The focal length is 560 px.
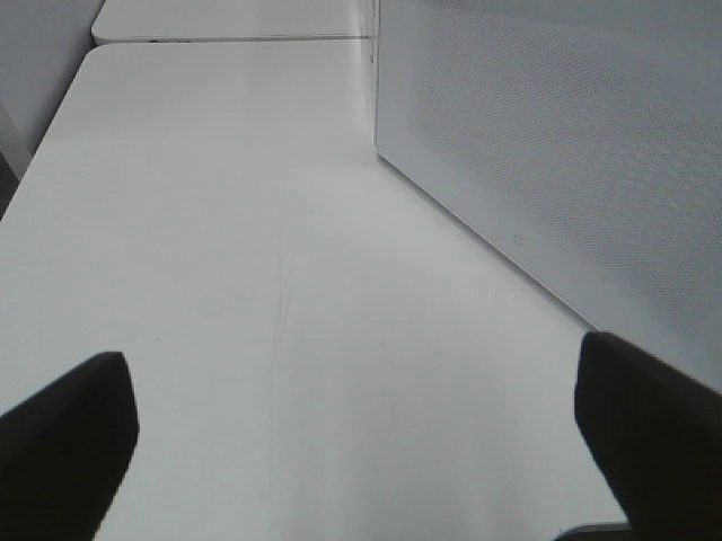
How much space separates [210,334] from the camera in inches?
16.82

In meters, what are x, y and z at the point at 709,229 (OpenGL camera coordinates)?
(0.189, 0.009, -0.304)

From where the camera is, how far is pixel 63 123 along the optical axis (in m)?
0.609

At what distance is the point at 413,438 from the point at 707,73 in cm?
26.8

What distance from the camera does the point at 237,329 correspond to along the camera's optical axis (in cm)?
42.9

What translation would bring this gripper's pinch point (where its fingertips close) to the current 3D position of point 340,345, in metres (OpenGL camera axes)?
(-0.014, -0.043, -0.298)

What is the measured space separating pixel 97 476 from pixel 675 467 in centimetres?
10.1

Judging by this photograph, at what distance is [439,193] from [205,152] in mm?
245

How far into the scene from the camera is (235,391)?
39.5 centimetres

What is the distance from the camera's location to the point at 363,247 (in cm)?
48.2

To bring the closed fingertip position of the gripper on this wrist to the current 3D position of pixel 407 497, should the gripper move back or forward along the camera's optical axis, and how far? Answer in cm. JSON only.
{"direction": "forward", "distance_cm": 22.5}

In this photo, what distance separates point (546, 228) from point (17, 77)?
0.538m

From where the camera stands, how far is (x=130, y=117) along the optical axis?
61.4 centimetres

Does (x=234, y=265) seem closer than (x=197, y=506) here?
No

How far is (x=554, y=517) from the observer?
1.106 ft

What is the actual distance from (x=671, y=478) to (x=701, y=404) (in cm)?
1.4

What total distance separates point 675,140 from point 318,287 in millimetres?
270

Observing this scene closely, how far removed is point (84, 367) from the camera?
0.108 metres

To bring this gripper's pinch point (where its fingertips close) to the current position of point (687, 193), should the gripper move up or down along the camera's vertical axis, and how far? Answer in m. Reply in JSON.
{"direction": "up", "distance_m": 0.060}

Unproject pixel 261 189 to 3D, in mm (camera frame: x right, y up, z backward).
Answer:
(-94, 54, -532)

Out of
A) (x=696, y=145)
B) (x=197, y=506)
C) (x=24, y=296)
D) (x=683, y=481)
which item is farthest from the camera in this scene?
(x=24, y=296)

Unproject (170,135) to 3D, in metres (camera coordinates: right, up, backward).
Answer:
(-0.198, 0.116, -0.591)

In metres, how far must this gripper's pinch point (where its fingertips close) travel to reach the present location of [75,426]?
0.054

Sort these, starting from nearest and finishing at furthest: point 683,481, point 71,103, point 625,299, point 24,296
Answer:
point 683,481, point 625,299, point 24,296, point 71,103

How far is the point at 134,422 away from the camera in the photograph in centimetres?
12.2

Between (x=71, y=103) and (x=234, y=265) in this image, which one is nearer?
(x=234, y=265)

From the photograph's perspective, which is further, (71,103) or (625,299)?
(71,103)
